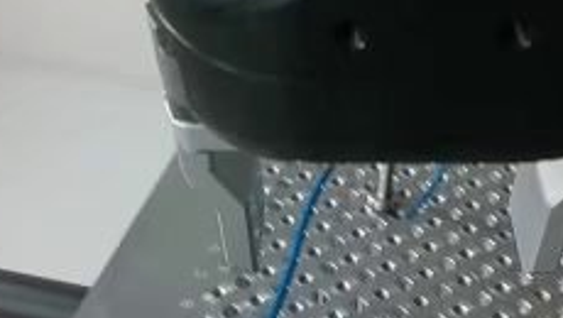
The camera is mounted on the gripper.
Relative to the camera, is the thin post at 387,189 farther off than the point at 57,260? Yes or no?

no

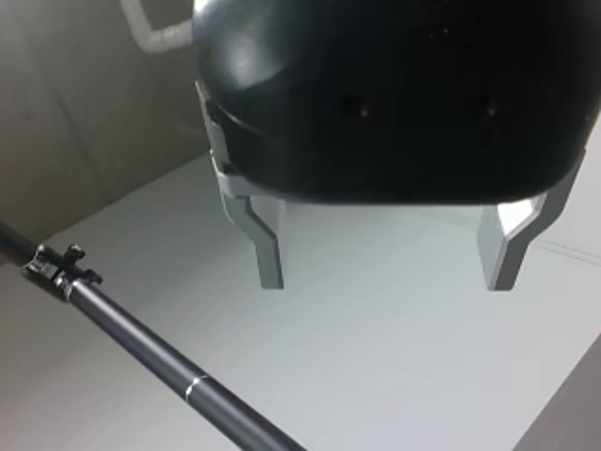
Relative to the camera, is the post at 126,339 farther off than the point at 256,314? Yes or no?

no

